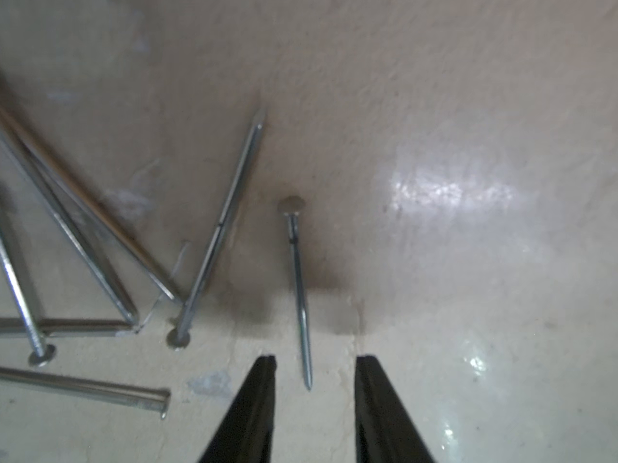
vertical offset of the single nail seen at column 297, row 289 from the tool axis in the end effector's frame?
Up by 21 mm.
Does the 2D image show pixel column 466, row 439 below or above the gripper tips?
Below.
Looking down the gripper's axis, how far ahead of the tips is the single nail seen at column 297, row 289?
10 mm.
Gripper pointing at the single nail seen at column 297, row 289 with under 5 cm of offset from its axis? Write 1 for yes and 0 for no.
1
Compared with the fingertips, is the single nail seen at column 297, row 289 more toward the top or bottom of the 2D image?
Top.
